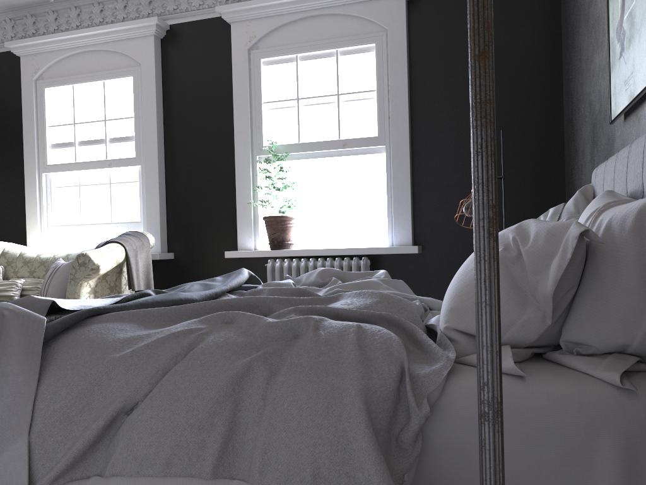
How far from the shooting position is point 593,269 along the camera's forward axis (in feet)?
5.02

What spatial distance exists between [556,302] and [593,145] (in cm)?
258

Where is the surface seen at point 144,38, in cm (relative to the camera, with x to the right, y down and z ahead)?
(-198, -238, 620)

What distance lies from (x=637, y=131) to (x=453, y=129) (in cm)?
288

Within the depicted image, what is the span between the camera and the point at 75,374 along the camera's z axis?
170 cm

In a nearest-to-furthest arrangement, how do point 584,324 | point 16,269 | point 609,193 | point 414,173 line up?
point 584,324, point 609,193, point 414,173, point 16,269

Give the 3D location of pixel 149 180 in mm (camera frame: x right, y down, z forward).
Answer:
(-1924, -815, 6213)

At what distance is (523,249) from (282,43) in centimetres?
483

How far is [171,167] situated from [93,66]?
1.54 m

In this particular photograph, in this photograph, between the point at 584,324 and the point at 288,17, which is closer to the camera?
the point at 584,324

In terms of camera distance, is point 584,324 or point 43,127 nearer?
point 584,324

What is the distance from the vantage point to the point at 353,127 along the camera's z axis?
18.3ft

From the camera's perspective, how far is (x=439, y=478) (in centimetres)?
143

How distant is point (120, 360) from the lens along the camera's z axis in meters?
1.70

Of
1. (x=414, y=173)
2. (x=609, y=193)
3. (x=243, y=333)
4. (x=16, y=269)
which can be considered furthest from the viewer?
(x=16, y=269)

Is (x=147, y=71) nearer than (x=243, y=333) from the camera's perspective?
No

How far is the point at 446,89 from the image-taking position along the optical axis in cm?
540

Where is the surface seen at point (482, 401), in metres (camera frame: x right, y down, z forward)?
(0.22, 0.20, 0.77)

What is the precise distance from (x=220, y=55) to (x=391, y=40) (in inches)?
75.0

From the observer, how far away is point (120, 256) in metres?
4.85

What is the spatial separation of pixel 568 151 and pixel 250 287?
3.31 meters

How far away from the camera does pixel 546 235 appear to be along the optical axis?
4.96ft

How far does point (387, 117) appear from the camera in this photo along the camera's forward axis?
5.46 meters
